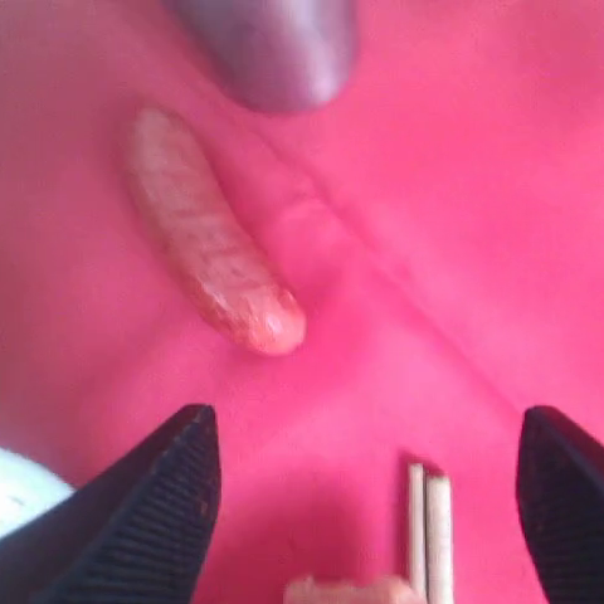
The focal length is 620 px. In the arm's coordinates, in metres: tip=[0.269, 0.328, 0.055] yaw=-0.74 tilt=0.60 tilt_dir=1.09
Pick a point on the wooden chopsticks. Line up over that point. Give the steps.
Wooden chopsticks: at (427, 535)
Spot straight below the gripper: (406, 439)
Gap right in the image ≈ 0.006 m
Gap up in the image ≈ -0.026 m
Image right, in the arm's axes = (cos(yaw), sin(yaw)) = (cos(-0.74), sin(-0.74)) = (0.738, -0.674)
Image up, in the arm's axes = (-sin(yaw), cos(yaw)) = (0.674, 0.738)
Move = gap right · image right + gap up · image up = 0.006 · (0.738, -0.674) + (-0.026) · (0.674, 0.738) = (-0.013, -0.023) m
Target = tip + move = (0.269, 0.328) + (-0.013, -0.023) = (0.256, 0.305) m
Distance to move = √((-0.013)² + (-0.023)²) = 0.026 m
Lined up before moving (within 0.02 m)? 0.026 ≥ 0.02, so no
